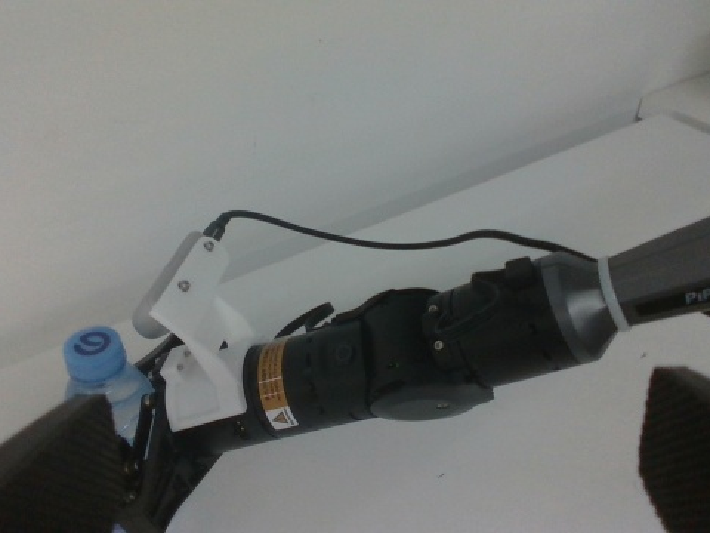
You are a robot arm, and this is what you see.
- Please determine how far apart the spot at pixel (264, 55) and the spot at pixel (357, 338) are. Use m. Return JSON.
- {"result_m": 0.381}
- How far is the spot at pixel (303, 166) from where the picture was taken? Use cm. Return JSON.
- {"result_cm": 74.6}
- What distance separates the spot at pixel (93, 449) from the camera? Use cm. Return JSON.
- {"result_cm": 11.3}
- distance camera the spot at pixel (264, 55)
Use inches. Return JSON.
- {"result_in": 25.5}
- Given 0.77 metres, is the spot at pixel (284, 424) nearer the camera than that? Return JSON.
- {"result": true}
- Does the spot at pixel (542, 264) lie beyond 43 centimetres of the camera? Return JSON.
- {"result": false}
